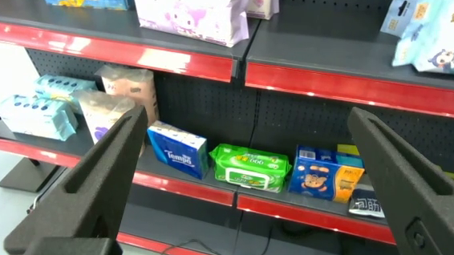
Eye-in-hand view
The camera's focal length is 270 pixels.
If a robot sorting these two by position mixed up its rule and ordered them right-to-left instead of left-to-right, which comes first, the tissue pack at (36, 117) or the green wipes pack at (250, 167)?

The green wipes pack.

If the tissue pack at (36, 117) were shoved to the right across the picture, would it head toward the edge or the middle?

The middle.

